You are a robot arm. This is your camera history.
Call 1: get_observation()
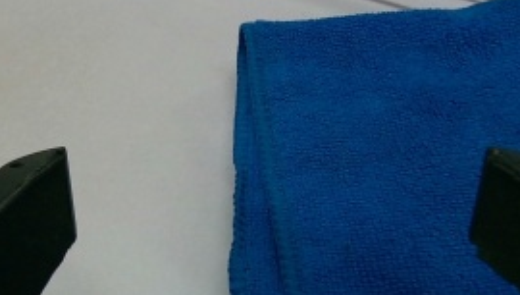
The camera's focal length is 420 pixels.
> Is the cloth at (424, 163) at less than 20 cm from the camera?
yes
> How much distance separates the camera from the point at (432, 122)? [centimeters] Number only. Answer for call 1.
16.5
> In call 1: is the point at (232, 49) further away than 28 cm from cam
no
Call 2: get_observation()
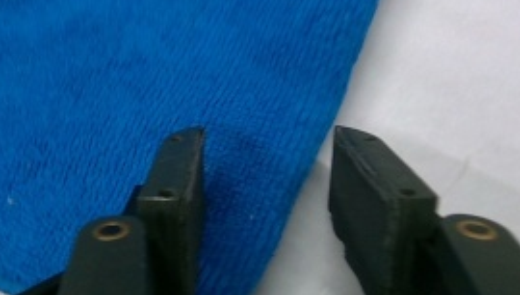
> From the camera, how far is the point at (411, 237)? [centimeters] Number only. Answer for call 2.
7.3
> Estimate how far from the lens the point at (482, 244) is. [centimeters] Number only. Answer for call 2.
6.7
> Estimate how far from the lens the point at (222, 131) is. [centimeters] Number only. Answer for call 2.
11.0
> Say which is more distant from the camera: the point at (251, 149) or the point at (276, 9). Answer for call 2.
point at (276, 9)
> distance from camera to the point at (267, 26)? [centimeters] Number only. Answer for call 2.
12.7
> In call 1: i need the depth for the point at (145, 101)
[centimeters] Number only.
19.9
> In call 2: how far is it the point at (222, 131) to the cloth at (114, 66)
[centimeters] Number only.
4.6
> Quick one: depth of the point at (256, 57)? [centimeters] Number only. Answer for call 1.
19.0
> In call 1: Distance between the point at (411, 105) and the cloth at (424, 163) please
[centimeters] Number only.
2.7
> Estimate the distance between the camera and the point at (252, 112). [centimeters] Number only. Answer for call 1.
17.5
